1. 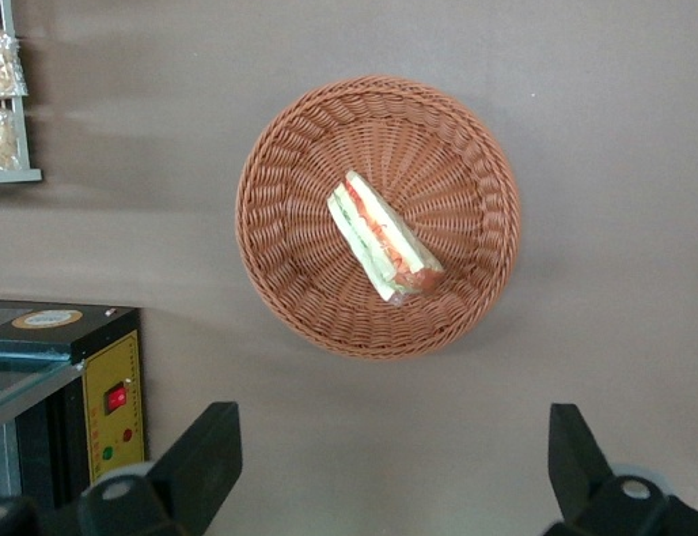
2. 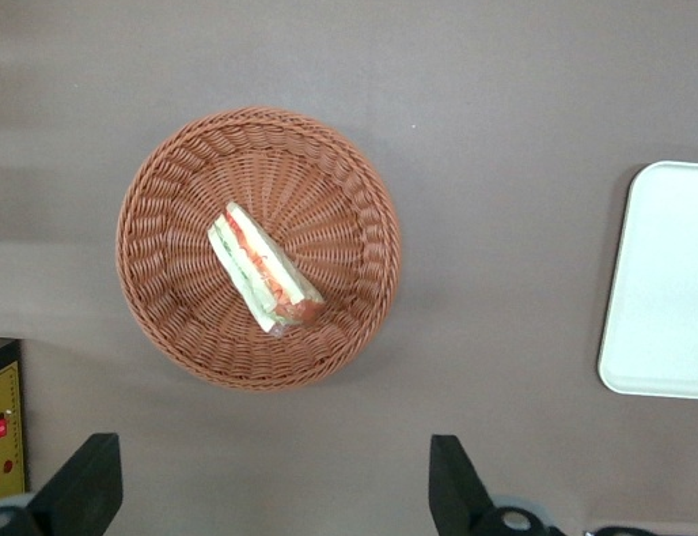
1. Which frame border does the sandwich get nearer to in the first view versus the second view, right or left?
right
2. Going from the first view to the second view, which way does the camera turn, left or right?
right
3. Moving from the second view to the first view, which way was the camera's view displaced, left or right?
left
